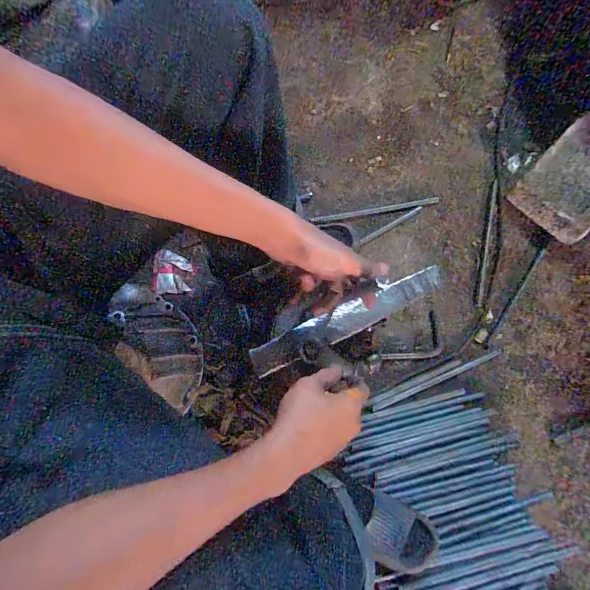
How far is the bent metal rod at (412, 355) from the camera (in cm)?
84.9
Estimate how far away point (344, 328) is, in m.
0.50
